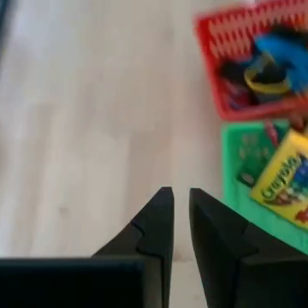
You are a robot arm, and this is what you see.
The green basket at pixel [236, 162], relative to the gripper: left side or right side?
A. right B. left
A
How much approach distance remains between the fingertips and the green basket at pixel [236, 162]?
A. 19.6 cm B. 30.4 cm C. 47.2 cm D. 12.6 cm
D
